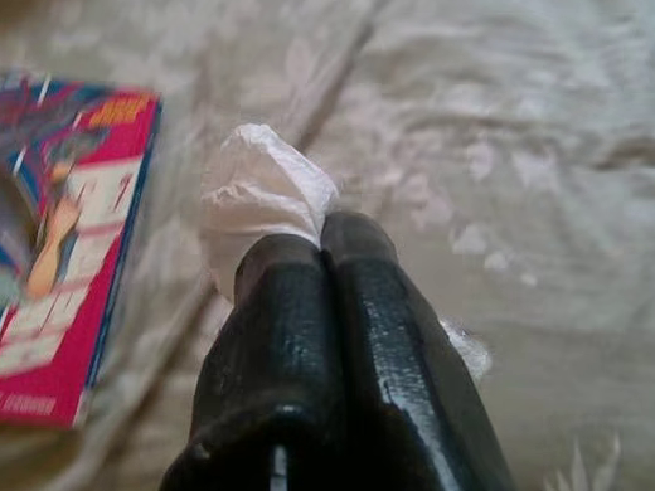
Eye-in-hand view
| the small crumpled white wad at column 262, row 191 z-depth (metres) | 0.097 |
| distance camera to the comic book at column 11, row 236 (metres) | 0.288 |
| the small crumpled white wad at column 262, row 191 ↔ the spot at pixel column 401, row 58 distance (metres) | 0.354 |
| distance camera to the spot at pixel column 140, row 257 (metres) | 0.307 |
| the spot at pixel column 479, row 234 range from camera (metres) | 0.360 |
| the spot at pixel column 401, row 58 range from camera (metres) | 0.413 |
